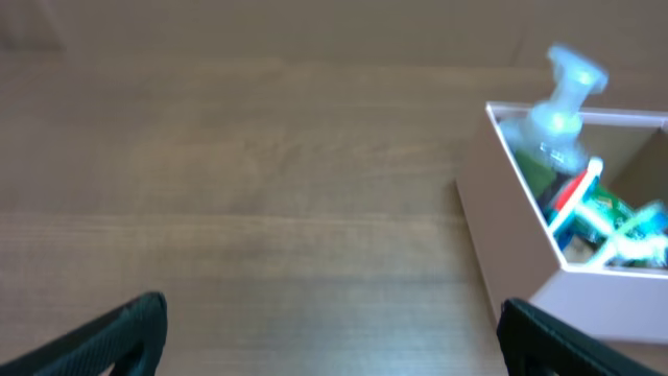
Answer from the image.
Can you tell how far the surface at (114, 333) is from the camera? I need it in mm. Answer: 72 millimeters.
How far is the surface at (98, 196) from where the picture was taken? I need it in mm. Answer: 366 millimeters.
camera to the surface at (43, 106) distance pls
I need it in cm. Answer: 48.5 centimeters.
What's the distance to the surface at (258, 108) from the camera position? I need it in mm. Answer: 497 millimeters.
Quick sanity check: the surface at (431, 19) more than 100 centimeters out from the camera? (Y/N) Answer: N.
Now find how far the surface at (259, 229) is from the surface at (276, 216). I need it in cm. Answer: 2.3 centimeters.
